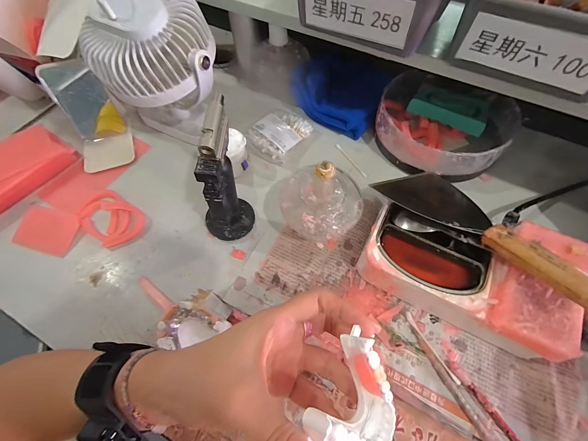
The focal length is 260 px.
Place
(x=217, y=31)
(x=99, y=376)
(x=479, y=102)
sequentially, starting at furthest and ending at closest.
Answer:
(x=217, y=31)
(x=479, y=102)
(x=99, y=376)

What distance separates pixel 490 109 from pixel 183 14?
0.441 meters

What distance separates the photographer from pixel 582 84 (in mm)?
233

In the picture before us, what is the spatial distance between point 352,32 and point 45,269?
457 millimetres

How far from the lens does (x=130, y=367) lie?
0.608ft

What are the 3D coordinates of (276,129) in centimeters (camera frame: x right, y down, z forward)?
(-2.6, -13.4, 38.9)

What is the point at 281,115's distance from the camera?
0.408m

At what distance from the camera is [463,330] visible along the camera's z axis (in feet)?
0.933

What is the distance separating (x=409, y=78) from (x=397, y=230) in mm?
298

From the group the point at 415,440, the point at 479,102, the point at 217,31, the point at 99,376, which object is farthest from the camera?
the point at 217,31

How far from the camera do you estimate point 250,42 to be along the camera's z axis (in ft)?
1.440

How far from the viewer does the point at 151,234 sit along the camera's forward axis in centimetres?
33.6

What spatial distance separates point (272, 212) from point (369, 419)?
243 millimetres

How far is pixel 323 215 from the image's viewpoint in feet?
0.916

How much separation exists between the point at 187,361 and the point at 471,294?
25.2cm

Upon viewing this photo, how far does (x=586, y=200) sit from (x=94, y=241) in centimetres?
65.1

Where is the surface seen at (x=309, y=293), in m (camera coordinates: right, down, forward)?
(0.012, 0.055, 0.200)

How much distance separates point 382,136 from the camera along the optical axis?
0.386 m

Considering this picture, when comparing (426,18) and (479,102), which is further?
(479,102)

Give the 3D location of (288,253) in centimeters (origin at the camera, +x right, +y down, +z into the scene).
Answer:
(-0.7, 4.1, 32.5)

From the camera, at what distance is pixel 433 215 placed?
287 millimetres

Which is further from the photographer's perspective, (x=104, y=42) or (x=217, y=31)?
(x=217, y=31)

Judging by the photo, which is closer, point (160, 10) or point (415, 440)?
point (415, 440)
